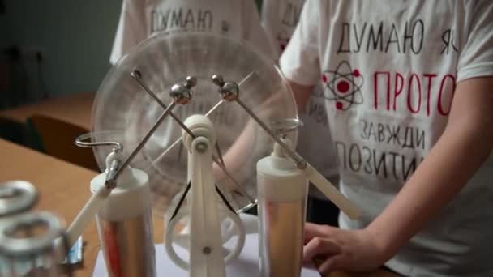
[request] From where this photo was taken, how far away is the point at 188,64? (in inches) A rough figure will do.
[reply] 34 in from the camera.
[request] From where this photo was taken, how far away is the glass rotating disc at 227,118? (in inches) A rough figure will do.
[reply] 36 in from the camera.
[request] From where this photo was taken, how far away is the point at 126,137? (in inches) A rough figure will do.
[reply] 34 in from the camera.
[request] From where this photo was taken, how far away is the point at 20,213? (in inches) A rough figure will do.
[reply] 25 in from the camera.
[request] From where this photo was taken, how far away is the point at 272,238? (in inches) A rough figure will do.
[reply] 33 in from the camera.
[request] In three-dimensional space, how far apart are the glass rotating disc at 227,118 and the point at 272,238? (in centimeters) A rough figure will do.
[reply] About 19 cm apart.
